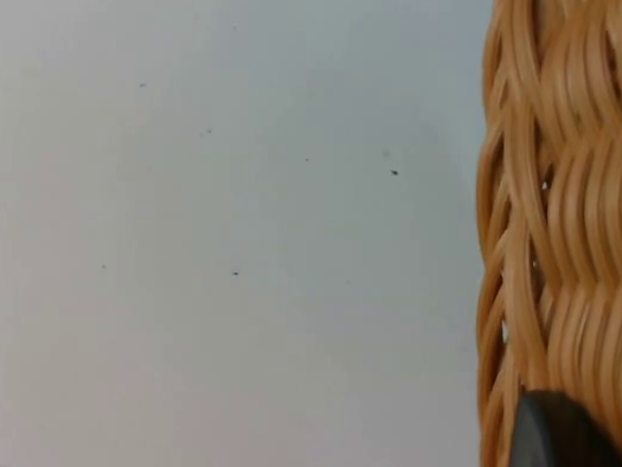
Along the viewing direction, how far away is the wicker near <585, 196>? A rough figure will do. -> About 102 mm.
What's the camera depth reading for the spot at <216, 391>? A rough figure will do. -> About 278 mm.
Which is farther out, the spot at <245, 66> or the spot at <18, 298>? -> The spot at <245, 66>.
